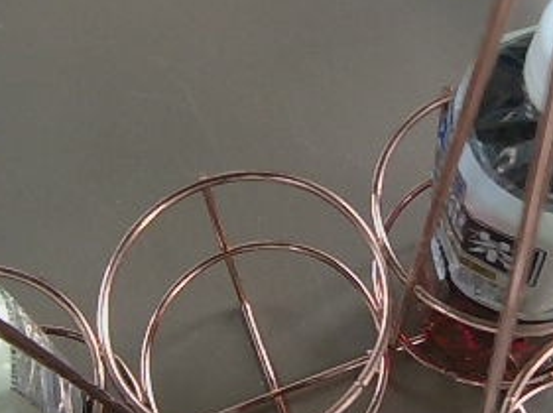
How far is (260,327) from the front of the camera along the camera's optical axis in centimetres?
38.8

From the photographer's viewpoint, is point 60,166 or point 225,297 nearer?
point 225,297

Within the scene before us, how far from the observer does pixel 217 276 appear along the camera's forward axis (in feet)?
1.310

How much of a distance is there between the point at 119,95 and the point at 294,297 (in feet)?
0.442

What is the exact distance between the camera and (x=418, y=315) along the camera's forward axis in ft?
1.220

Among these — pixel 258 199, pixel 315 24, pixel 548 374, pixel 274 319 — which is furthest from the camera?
pixel 315 24

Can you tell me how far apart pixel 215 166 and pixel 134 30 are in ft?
0.295

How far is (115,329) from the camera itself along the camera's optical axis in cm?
39.2

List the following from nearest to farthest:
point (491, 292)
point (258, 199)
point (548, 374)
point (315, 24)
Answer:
point (491, 292)
point (548, 374)
point (258, 199)
point (315, 24)

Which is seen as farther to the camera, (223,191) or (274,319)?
(223,191)

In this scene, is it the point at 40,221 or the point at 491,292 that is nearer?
the point at 491,292

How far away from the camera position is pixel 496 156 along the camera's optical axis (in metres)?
0.211

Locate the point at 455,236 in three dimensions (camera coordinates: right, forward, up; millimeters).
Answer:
(48, 244, -8)

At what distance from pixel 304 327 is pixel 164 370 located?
60 mm

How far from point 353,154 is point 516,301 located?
0.215m

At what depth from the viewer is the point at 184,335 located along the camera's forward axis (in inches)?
15.31

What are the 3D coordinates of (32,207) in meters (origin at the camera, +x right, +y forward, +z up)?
(-0.109, 0.421, 0.000)

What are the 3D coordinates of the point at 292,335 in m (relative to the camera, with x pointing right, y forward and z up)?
(0.007, 0.385, -0.054)

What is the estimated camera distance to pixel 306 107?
1.423 ft

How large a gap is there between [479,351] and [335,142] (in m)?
0.137

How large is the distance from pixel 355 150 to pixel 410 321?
0.089 m

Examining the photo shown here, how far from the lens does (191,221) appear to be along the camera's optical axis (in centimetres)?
41.2

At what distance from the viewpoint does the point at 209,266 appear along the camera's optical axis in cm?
39.9
